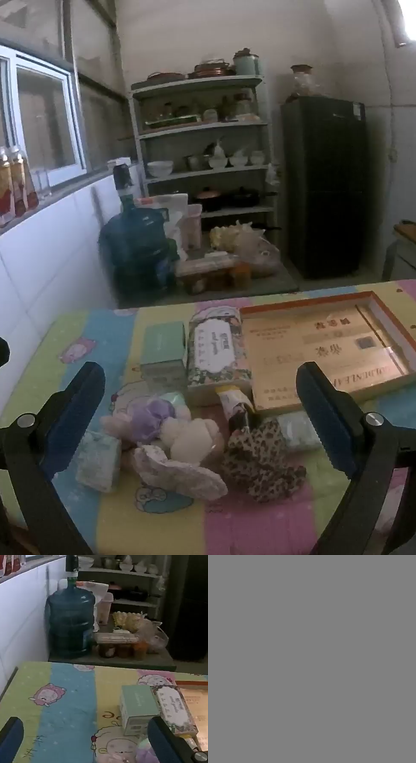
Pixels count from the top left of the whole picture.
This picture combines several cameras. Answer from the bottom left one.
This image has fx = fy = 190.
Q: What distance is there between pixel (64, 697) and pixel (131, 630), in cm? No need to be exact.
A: 96 centimeters
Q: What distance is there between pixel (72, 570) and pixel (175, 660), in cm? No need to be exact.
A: 172 centimeters
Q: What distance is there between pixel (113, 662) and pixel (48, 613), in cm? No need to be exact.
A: 47 centimeters
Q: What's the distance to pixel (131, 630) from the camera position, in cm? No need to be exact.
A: 130 centimeters
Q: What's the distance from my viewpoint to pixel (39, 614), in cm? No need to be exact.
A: 81 centimeters
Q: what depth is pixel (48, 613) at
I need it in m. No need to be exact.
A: 0.97 meters
